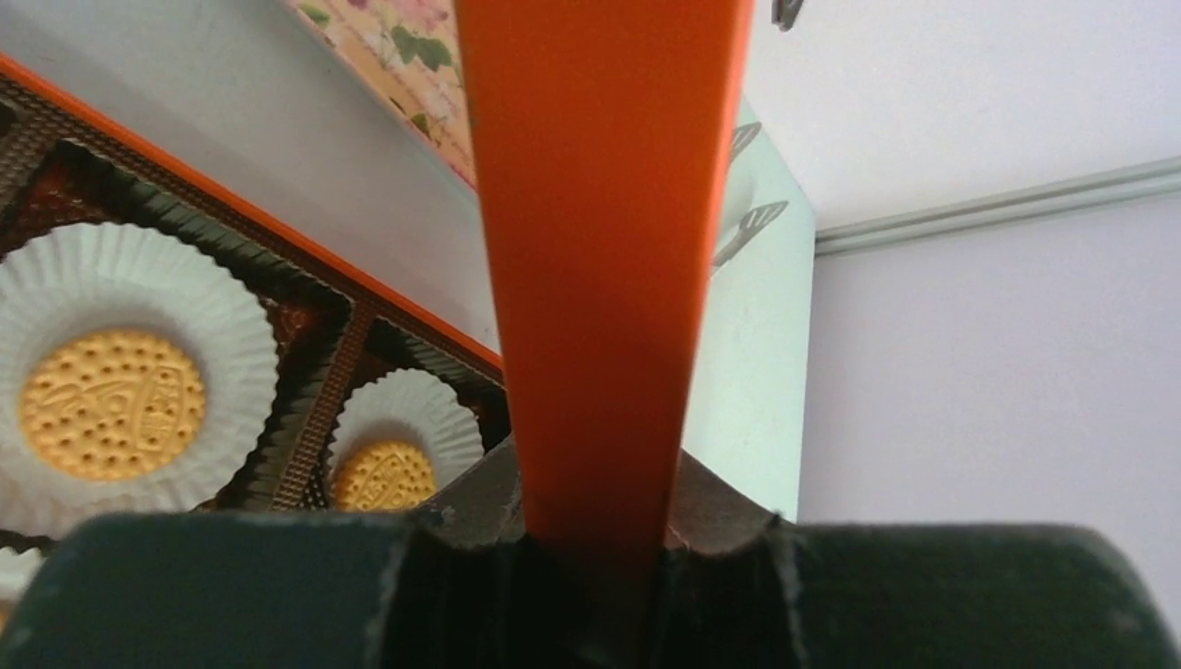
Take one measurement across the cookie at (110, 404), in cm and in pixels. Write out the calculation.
Real size ~ 4.7 cm
Opposite edges: (87, 335), (134, 476)
Apparent size = sqrt((134 - 87)**2 + (476 - 335)**2) = 149 px
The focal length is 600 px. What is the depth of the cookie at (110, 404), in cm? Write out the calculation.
Depth = focal length * real size / apparent size = 600 * 4.7 / 149 = 18.9 cm
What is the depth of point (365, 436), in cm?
25.8
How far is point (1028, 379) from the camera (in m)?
0.629
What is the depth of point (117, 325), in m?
0.195
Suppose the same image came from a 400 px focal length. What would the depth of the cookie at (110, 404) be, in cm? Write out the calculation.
Depth = focal length * real size / apparent size = 400 * 4.7 / 149 = 12.6 cm
